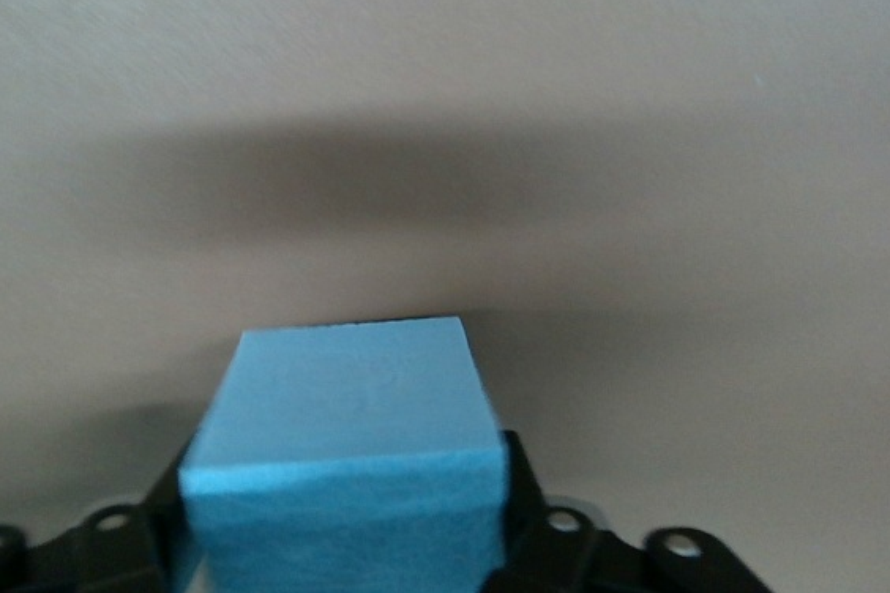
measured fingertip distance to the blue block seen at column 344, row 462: 5.2 centimeters
